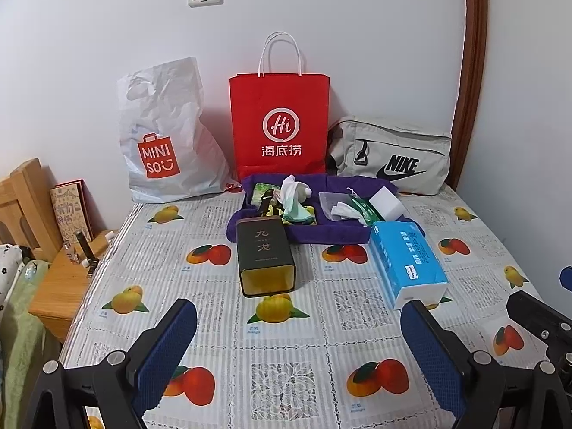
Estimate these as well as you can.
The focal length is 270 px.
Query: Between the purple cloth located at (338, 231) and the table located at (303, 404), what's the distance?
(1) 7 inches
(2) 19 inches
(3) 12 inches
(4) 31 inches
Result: 3
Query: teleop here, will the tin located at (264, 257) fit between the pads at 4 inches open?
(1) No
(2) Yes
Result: 2
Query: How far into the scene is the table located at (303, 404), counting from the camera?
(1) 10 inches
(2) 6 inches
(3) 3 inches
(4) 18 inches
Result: 1
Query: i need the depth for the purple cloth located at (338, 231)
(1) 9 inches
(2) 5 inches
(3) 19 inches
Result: 3
